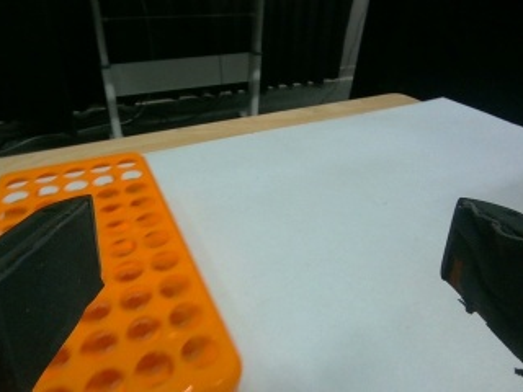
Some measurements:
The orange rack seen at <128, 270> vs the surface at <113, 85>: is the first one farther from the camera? Nope
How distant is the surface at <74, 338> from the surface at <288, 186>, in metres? The distance is about 0.263 m.
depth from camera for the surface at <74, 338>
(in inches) About 6.9 in from the camera.
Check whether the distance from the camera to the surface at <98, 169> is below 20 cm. Nope
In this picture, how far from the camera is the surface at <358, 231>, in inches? Estimated at 13.3 in.
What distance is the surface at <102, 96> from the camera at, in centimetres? That's 196.5 cm.
